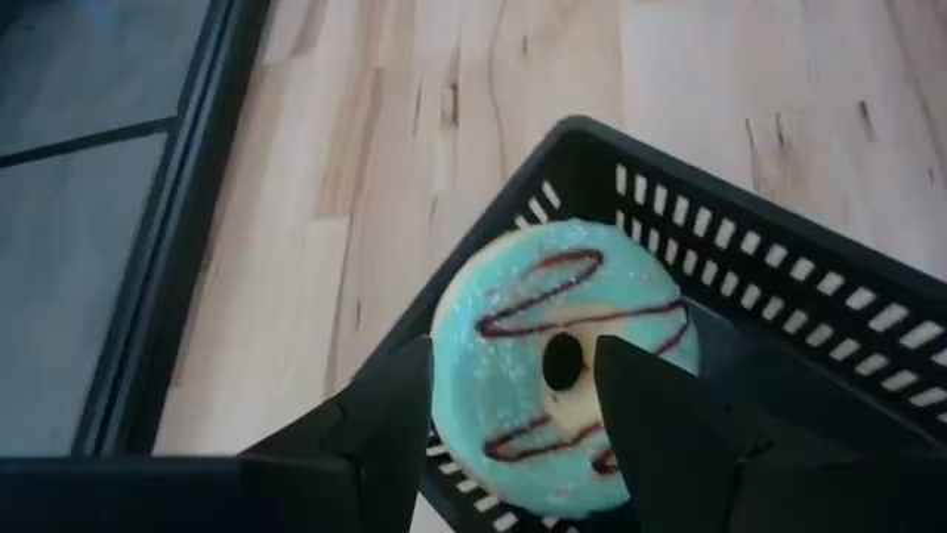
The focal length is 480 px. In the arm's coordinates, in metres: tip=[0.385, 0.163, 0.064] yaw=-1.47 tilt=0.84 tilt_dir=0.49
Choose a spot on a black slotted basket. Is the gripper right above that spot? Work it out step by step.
Black slotted basket: pixel (770, 222)
Going straight down, the gripper lands at: (538, 366)
Error right in the image ≈ 0.060 m
Error up in the image ≈ 0.032 m
Image right, in the arm's axes = (cos(yaw), sin(yaw)) = (cos(-1.47), sin(-1.47)) = (0.101, -0.995)
Image up, in the arm's axes = (-sin(yaw), cos(yaw)) = (0.995, 0.101)
Move = error right × image right + error up × image up = 0.060 × (0.101, -0.995) + 0.032 × (0.995, 0.101) = (0.038, -0.056) m
Goal = tip + move = (0.385, 0.163) + (0.038, -0.056) = (0.423, 0.107) m
Length of the move = √(0.038² + (-0.056)²) = 0.068 m
Lined up (within 0.02 m)? 0.068 ≥ 0.02, so no
